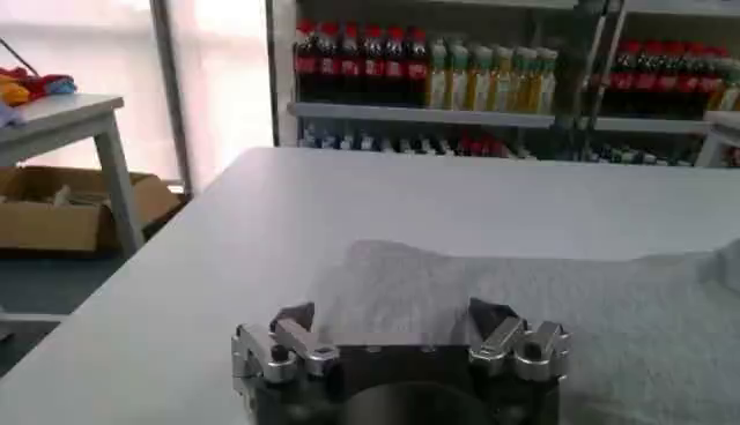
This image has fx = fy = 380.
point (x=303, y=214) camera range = 0.37 m
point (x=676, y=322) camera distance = 0.24 m
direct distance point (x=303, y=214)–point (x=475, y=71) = 1.07 m
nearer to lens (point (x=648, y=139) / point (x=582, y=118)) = point (x=582, y=118)
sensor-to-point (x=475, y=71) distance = 1.24 m
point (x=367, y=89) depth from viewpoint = 1.27 m
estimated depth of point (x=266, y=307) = 0.25 m
